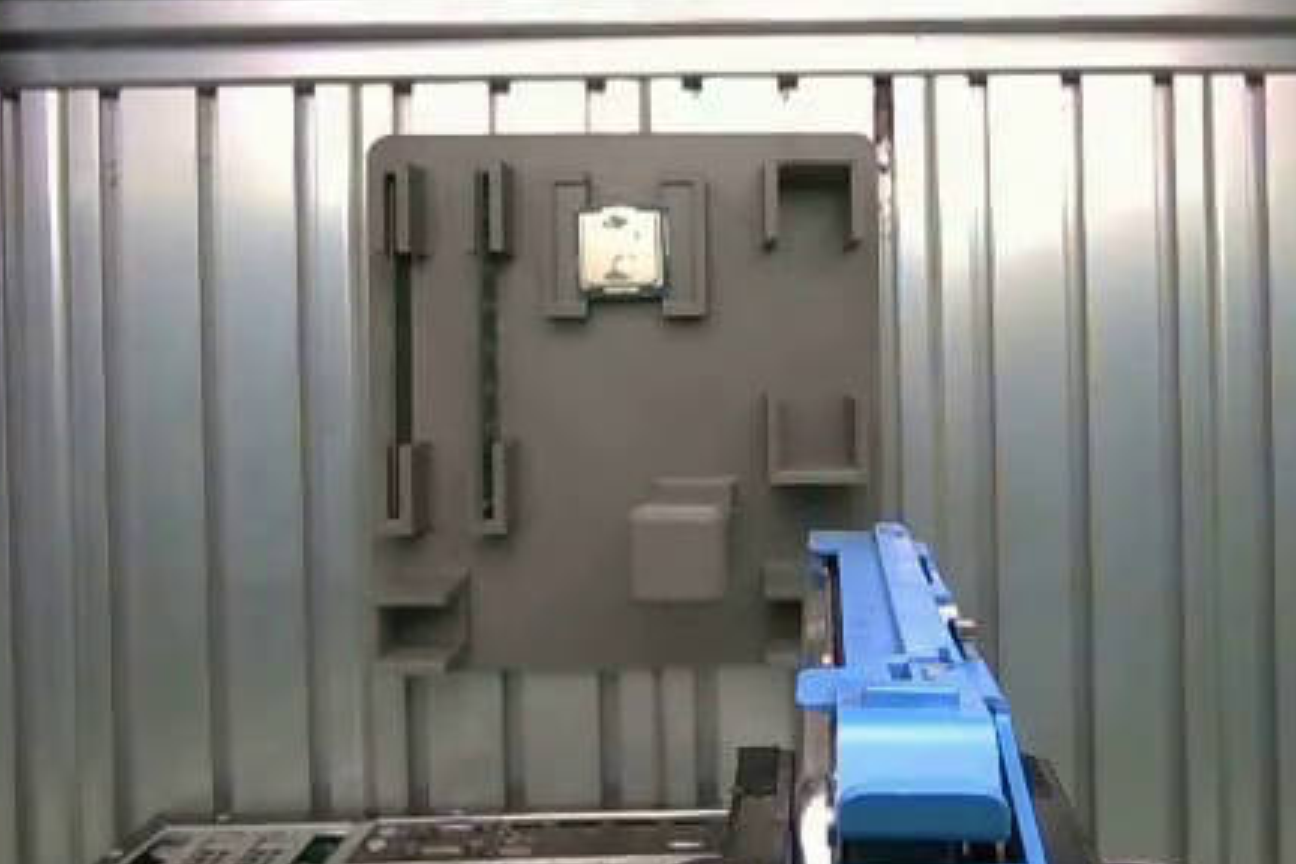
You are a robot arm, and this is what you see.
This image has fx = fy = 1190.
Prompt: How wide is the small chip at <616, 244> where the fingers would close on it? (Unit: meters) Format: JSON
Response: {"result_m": 0.035}

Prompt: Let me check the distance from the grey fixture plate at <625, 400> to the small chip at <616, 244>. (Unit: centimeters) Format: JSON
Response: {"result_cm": 6.4}

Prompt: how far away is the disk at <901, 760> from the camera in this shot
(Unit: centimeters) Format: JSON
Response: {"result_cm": 12.1}

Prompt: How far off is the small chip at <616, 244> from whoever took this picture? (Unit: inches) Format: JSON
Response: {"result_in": 18.6}

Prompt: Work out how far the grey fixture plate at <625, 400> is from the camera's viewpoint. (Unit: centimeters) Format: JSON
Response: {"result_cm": 48.4}

